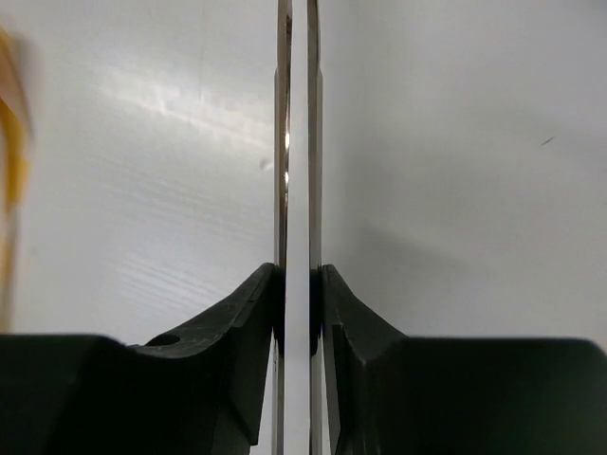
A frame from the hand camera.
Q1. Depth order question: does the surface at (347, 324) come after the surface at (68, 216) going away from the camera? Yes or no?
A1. No

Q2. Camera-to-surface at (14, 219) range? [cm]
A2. 21.4

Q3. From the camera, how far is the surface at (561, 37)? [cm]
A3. 19.4

